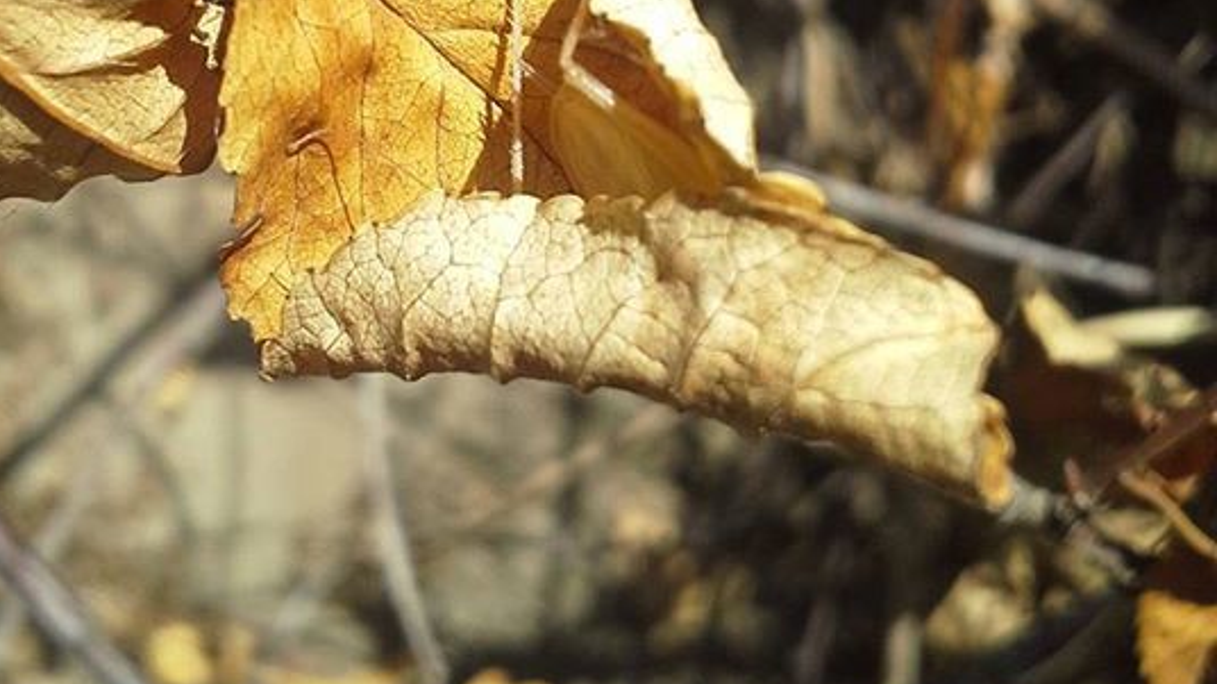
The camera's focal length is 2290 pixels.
**The yellow leaf fragment at column 670, row 319 and the surface at column 548, row 103: distance? Round it. Don't use digits.**
Two centimetres.

**The surface at column 448, row 355 and the surface at column 160, row 157: distance? Round it. Don't use digits.**
Two centimetres.

**please estimate depth for the yellow leaf fragment at column 670, row 319
Round it. Don't use digits.**
Fourteen centimetres.

